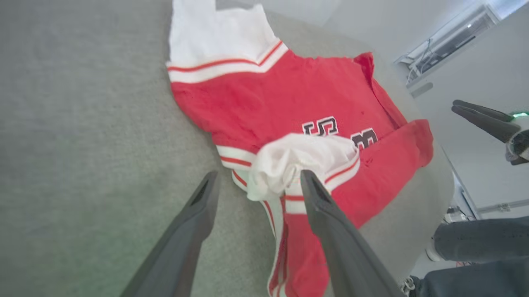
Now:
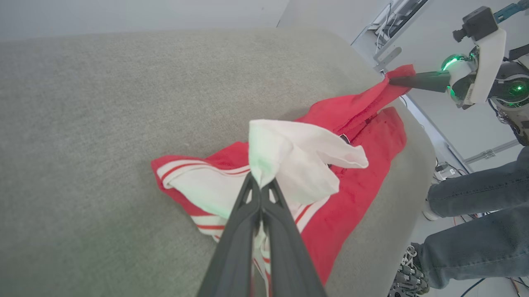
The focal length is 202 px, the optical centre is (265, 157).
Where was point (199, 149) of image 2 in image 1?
hidden
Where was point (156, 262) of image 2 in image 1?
[172, 180]
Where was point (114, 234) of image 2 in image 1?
[138, 141]
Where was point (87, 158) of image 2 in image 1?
[130, 68]
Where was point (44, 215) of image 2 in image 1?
[76, 100]
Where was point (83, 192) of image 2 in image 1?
[118, 94]
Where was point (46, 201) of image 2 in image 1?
[81, 89]
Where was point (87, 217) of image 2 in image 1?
[117, 116]
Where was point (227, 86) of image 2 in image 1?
hidden
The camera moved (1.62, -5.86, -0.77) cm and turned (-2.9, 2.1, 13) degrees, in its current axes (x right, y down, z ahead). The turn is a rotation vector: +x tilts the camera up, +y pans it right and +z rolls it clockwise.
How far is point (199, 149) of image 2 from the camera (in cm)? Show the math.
Match in image 1: hidden, so can't triangulate
Depth ≈ 22.3 cm
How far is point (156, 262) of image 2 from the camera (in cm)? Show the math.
Match in image 1: (172, 180)
Lens distortion: small
Without the rotation = (172, 180) rotated by (2.9, -2.1, -13) degrees = (170, 191)
Shift in y = 191 − 262 = -71 px
Pixels from centre = 191 − 157 = 34 px
Depth = (focal length × move down − pixels from centre × move ahead) ÷ shift = (202 × (-5.86) − 34 × (-0.77)) ÷ (-71) = (-1183.72 − (-26.18)) ÷ (-71) = -1157.54 ÷ (-71) = 16.3 cm
